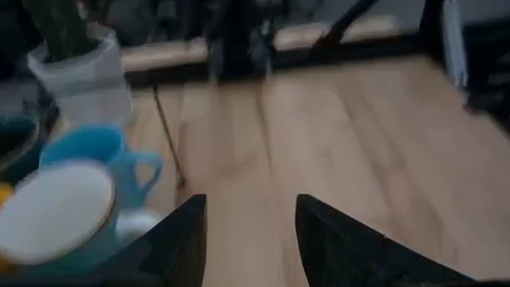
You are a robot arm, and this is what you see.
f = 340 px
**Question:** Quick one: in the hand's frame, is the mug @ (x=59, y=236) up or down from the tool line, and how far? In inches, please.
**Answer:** down by 2.5 in

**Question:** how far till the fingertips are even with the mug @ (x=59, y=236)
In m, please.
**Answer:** around 0.083 m

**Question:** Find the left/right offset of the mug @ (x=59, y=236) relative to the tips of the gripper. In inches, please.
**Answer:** left by 4.5 in

